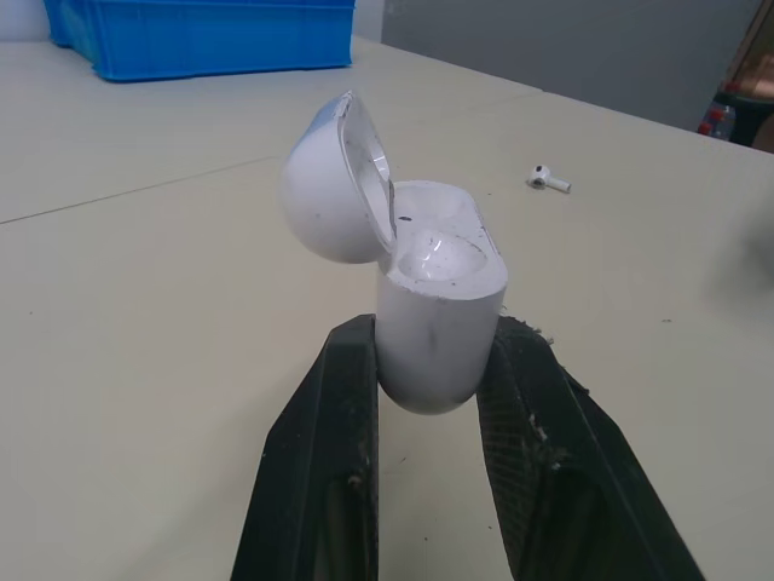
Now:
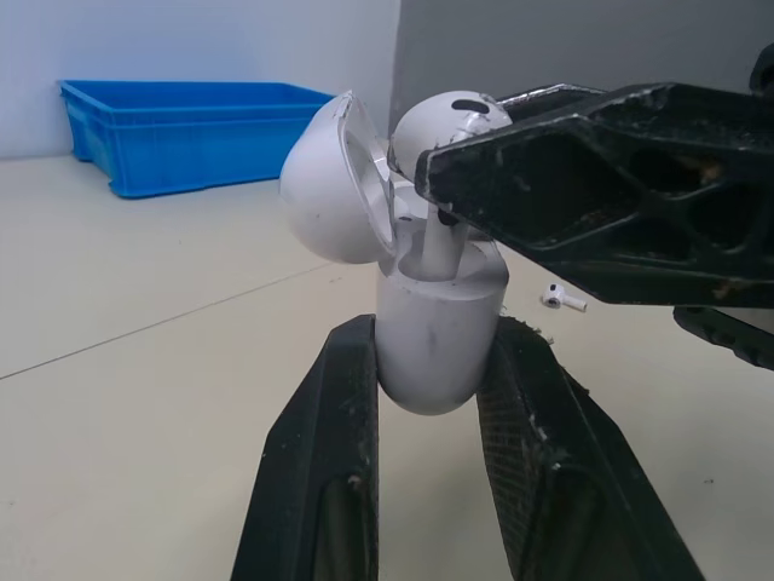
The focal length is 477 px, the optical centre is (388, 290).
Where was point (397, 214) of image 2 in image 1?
moved
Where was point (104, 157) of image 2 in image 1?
[85, 41]
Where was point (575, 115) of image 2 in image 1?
moved
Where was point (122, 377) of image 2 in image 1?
[122, 227]
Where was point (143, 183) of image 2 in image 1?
[129, 67]
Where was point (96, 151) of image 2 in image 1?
[75, 34]
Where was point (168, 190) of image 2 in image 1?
[155, 77]
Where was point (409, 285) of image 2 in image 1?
moved
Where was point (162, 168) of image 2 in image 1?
[148, 52]
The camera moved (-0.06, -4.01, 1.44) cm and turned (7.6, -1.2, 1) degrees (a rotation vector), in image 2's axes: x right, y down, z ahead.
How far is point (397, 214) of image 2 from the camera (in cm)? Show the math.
Same point in image 1: it moved, so can't triangulate
Depth ≈ 7.3 cm
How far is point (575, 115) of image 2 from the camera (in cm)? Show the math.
Same point in image 1: it moved, so can't triangulate
Depth ≈ 5.8 cm
